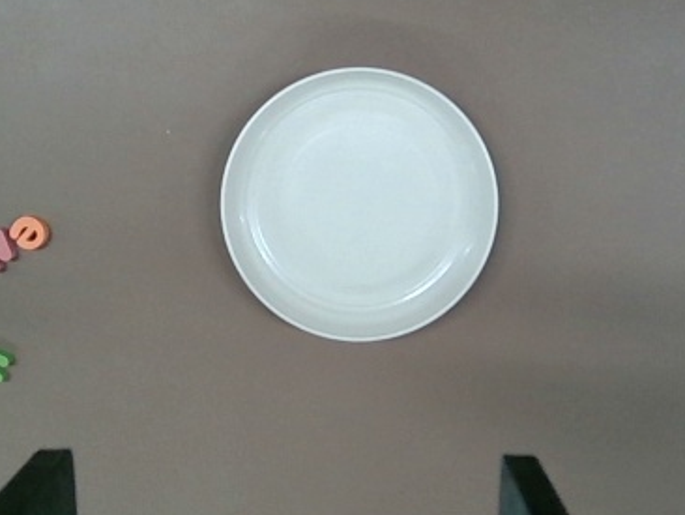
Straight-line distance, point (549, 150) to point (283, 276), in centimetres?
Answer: About 21.8 centimetres apart.
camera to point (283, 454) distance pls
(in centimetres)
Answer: 58.6 centimetres, roughly.
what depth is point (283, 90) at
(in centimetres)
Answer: About 49.9 centimetres.
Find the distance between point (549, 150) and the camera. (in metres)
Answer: Roughly 0.529 metres from the viewpoint.
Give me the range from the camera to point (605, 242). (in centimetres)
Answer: It's about 54.2 centimetres away.
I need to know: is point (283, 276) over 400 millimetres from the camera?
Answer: yes
